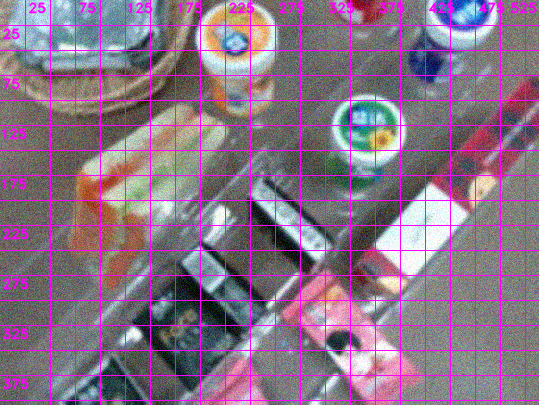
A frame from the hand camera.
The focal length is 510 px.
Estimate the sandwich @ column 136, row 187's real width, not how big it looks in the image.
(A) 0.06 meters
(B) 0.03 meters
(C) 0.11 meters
A
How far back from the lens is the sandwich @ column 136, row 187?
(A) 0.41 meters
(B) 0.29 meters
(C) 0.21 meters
B
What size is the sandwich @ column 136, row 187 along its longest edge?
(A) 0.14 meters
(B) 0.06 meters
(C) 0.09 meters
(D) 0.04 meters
A
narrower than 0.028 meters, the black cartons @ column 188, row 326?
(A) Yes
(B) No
B
